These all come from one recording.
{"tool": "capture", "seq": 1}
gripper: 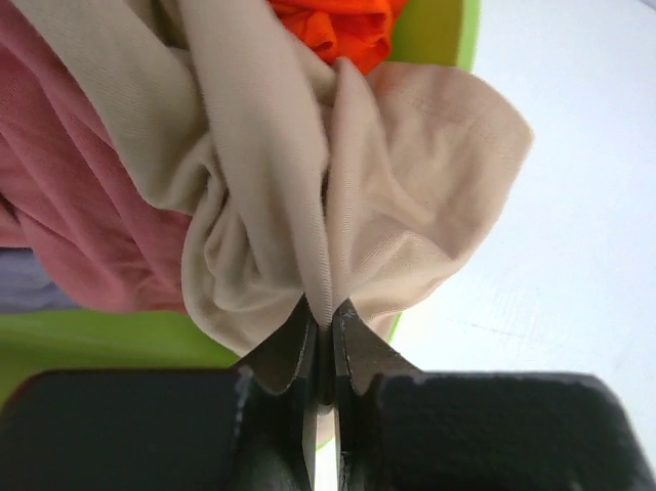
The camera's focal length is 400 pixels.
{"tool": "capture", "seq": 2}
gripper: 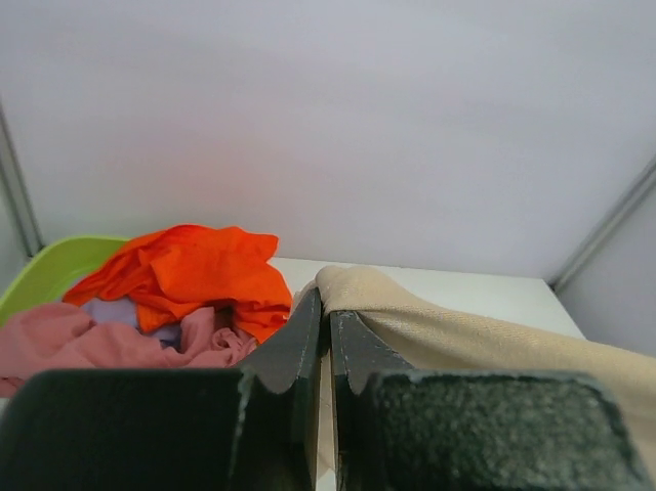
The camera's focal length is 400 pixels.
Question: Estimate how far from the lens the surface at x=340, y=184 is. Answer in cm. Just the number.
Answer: 75.0

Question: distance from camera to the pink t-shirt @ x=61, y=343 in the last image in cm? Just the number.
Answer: 47.5

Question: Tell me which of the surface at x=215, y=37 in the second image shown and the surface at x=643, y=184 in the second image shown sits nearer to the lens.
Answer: surface at x=215, y=37 in the second image shown

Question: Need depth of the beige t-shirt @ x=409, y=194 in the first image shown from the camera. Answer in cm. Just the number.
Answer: 15.5

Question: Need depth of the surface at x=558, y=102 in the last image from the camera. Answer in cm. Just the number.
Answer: 68.3

